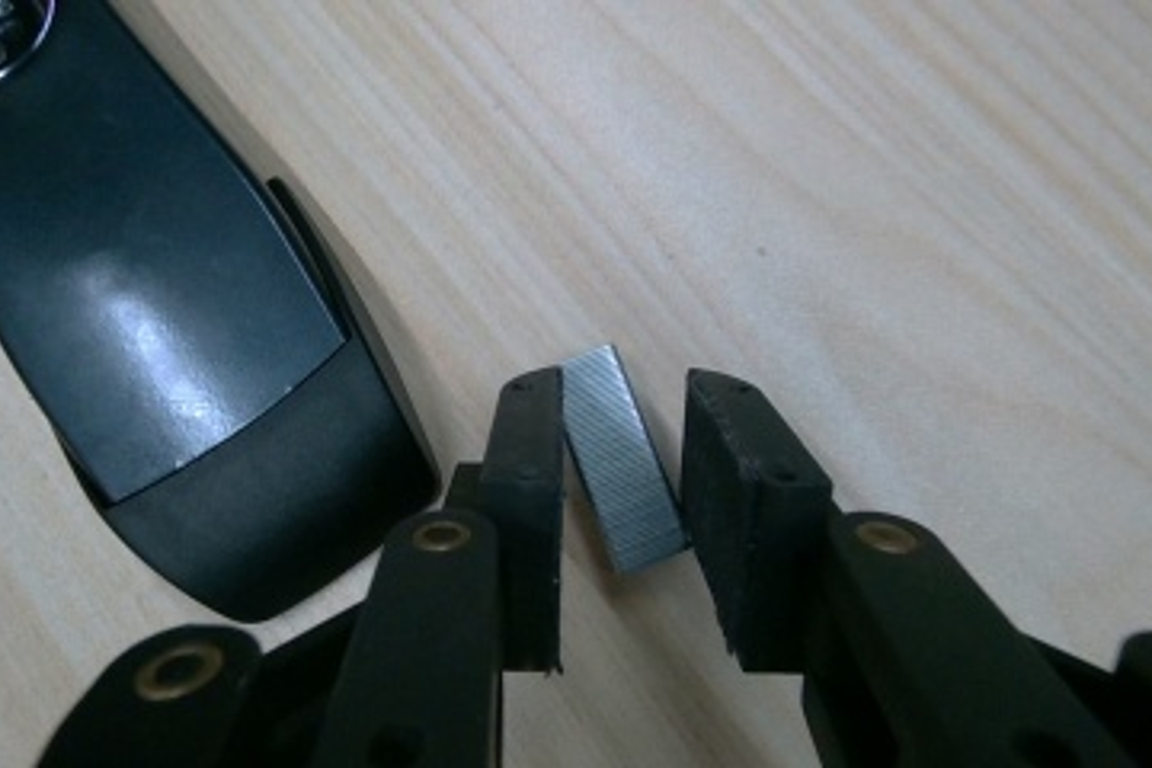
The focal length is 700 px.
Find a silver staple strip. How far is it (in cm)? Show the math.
Pixel: (625, 481)
Edge pixels: (579, 473), (651, 446)
Size in the image = sqrt((651 - 579)**2 + (473 - 446)**2) = 77 px
Actual size ~ 1.1 cm
Depth = focal length * actual size / size in the image = 700 * 1.1 / 77 = 10.0 cm
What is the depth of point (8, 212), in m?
0.111
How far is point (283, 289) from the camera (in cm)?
10.8
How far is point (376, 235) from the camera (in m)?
0.125
